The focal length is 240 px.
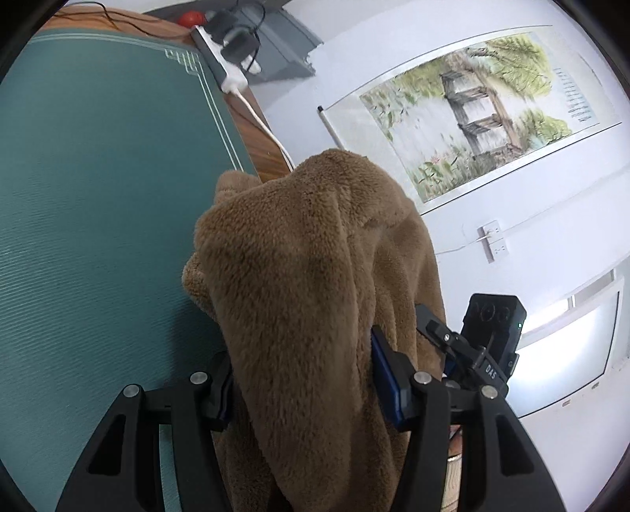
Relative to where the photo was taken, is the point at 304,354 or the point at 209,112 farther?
the point at 209,112

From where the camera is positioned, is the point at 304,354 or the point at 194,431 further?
the point at 304,354

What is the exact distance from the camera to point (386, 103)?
938mm

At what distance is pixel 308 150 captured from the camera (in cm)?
120.1

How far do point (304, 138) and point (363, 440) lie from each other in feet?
4.47

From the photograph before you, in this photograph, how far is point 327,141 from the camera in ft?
3.72

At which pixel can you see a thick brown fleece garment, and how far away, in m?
(299, 252), 0.086 m

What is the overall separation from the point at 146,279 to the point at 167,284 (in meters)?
0.02

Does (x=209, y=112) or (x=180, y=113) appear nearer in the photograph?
(x=180, y=113)

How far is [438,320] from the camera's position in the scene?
7.06 inches

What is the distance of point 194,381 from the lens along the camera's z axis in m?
0.08

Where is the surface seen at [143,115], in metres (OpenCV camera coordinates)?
(-0.181, -0.166, 0.175)

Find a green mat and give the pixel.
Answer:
(99, 205)

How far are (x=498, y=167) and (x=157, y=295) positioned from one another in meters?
1.25

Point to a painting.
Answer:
(484, 114)

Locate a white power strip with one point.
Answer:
[221,59]

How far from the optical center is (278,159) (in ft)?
1.24

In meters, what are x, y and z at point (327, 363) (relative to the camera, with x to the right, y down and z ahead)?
(0.006, 0.033, 0.080)

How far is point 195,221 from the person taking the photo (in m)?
0.20

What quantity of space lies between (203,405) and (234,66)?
0.50 meters

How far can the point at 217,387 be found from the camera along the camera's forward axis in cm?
7.7

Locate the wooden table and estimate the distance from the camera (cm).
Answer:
[260, 138], 35.6 cm
